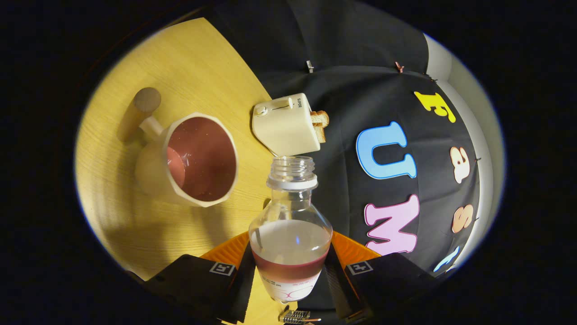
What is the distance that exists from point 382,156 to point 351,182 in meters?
0.209

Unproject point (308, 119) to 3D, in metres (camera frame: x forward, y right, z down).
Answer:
(0.333, 0.040, -0.134)

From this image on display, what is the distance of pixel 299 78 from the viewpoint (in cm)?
87.9

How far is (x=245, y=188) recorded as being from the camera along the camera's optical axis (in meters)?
0.322

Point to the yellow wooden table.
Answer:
(135,216)

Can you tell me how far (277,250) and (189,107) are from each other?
0.267 m

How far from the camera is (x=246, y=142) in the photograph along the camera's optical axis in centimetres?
36.8

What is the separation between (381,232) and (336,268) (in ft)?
2.046

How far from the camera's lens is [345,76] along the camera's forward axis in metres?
0.783

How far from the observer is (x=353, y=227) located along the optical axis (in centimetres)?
55.8

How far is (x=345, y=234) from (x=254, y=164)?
508 mm

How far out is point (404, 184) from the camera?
1.766 feet

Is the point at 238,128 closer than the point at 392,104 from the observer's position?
Yes

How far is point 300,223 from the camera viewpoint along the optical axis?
0.091 metres

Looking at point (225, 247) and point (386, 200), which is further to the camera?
point (386, 200)

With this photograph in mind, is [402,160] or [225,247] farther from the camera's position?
[402,160]

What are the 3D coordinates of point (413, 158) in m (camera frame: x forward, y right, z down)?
(0.554, 0.606, -0.059)

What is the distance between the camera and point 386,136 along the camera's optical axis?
62.8 centimetres
